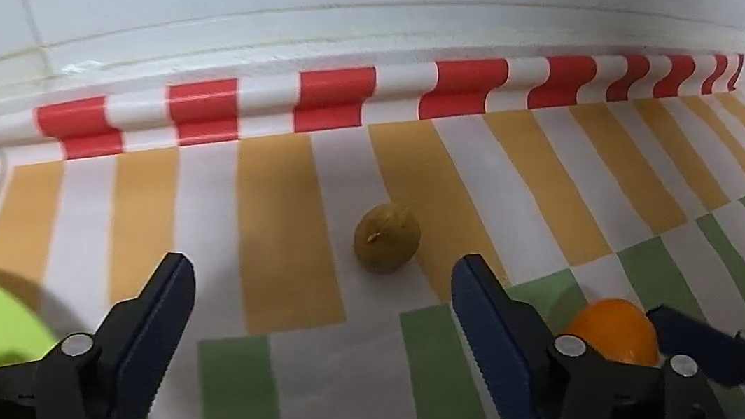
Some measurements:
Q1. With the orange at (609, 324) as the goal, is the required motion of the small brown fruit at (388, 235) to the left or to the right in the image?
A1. Right

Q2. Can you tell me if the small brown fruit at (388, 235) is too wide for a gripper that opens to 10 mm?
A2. Yes

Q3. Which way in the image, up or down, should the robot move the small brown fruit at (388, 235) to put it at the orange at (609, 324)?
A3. Down

